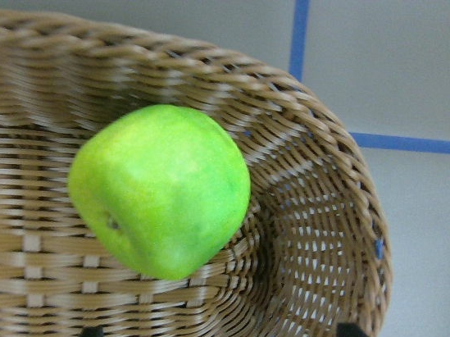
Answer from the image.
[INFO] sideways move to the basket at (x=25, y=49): left by 0.081 m
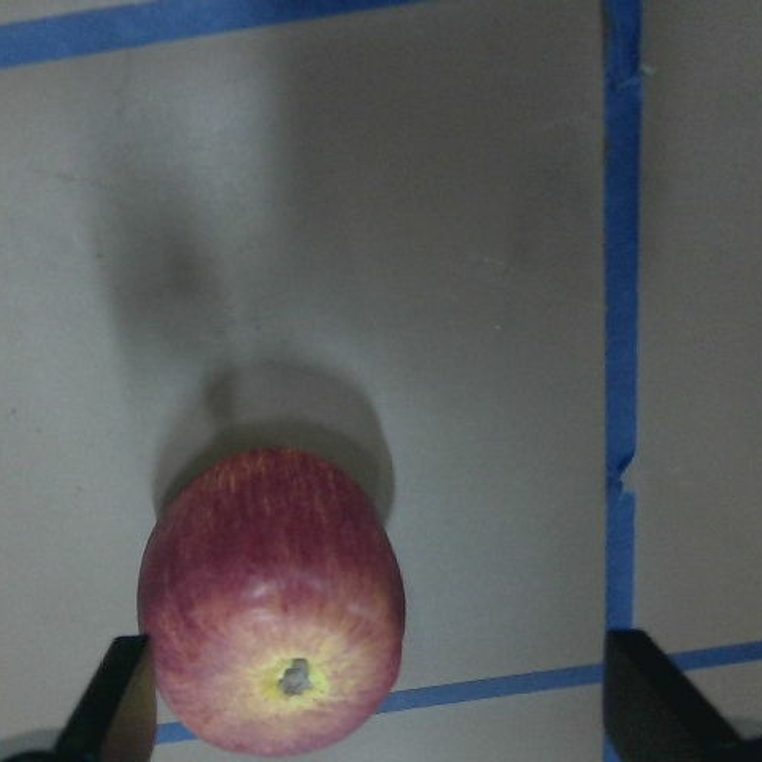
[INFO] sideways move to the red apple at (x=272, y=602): left by 0.023 m
